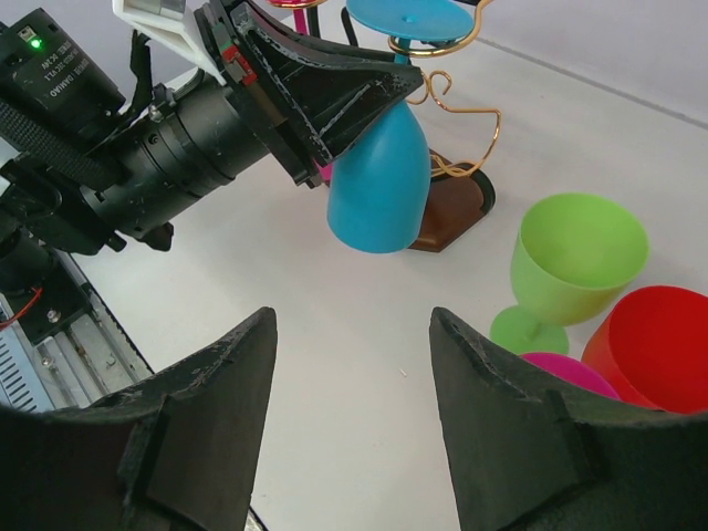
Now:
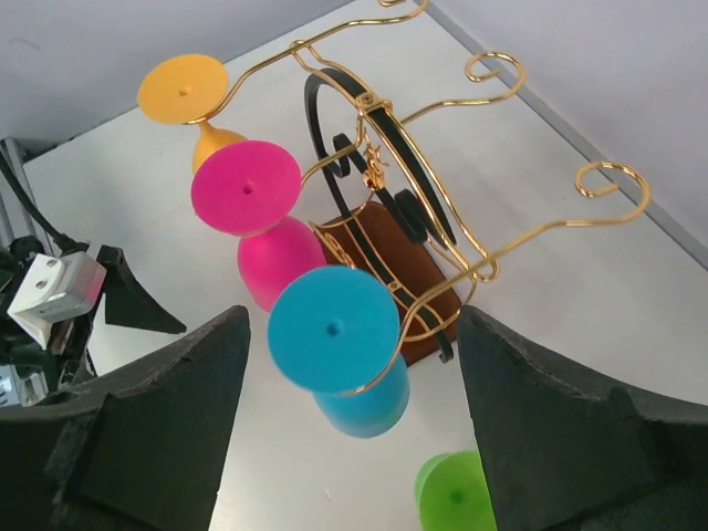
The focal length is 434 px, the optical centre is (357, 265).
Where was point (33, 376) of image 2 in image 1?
[47, 340]
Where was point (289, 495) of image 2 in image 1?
[361, 383]
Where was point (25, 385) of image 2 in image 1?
[39, 351]
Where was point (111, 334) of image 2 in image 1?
[130, 284]
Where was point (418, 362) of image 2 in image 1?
[458, 239]
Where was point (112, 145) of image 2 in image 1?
hidden
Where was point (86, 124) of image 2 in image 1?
hidden
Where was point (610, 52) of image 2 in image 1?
out of view
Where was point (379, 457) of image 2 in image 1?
hidden
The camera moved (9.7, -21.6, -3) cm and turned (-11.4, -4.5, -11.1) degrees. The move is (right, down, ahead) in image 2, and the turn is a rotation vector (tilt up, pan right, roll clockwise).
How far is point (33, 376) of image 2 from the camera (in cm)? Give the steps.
In image 1: (47, 340)
Lens distortion: small
With the camera's turn undone = (47, 340) rotated by (11.4, 4.5, 11.1) degrees = (96, 197)
Parallax in y = 197 - 376 = -179 px
Pixels from centre = 197 - 265 = -68 px
Depth = (focal length * move down - pixels from centre * move ahead) / parallax = (434 * (-21.6) - (-68) * (-3)) / (-179) = (-9374.4 - 204) / (-179) = -9578.4 / (-179) = 53.5 cm
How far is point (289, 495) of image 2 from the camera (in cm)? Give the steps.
In image 1: (361, 383)
Lens distortion: small
With the camera's turn undone = (361, 383) rotated by (11.4, 4.5, 11.1) degrees = (380, 296)
Parallax in y = 296 - 495 = -199 px
Pixels from centre = 296 - 265 = 31 px
Depth = (focal length * move down - pixels from centre * move ahead) / parallax = (434 * (-21.6) - 31 * (-3)) / (-199) = (-9374.4 - (-93)) / (-199) = -9281.4 / (-199) = 46.6 cm
